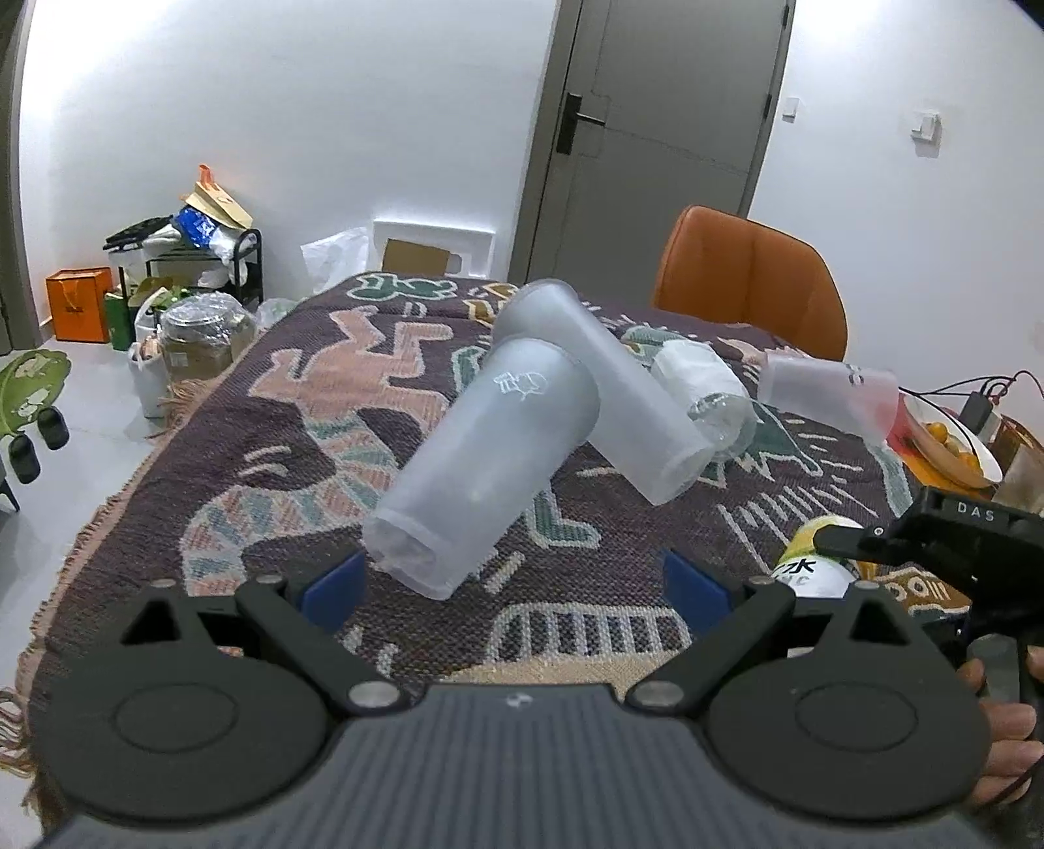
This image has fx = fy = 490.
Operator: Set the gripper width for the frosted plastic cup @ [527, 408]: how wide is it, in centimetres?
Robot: 6.2 centimetres.
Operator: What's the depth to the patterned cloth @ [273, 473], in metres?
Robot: 0.270 metres.
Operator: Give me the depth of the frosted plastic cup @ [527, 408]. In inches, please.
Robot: 10.1 inches.
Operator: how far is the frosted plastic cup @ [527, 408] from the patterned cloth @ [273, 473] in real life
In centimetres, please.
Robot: 15.9 centimetres.
